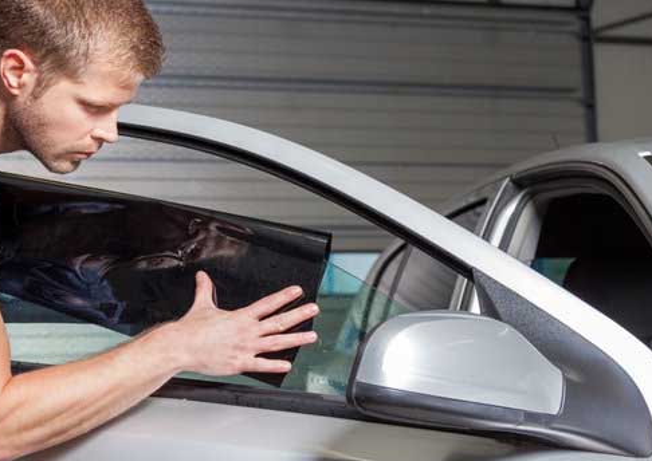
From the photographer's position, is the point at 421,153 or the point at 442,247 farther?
the point at 421,153

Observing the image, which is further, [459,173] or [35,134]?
[459,173]

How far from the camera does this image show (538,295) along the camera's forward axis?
1.45m

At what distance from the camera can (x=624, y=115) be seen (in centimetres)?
1075

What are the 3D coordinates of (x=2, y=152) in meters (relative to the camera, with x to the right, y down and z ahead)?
(-0.49, -0.12, 1.54)

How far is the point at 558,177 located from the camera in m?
2.19

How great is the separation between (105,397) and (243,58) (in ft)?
27.5

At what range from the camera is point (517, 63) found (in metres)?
10.2

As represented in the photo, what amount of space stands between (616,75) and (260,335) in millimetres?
9981

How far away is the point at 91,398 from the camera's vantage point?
4.37 ft

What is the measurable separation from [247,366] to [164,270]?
301mm

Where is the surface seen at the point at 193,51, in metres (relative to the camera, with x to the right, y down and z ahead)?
(-1.21, -1.64, 9.36)

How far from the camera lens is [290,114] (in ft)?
31.3

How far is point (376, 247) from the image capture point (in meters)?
6.92

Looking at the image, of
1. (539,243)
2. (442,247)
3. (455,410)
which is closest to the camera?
(455,410)

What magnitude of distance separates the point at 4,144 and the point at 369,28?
855 cm

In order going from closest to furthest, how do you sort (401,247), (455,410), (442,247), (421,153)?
(455,410), (442,247), (401,247), (421,153)

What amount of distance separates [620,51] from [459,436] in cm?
1003

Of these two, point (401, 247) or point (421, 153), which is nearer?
point (401, 247)

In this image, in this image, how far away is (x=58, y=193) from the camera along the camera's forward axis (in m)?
1.72

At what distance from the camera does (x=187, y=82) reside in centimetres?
934

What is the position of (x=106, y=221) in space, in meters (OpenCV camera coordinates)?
(-0.37, -0.01, 1.71)

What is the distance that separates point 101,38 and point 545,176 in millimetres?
1176
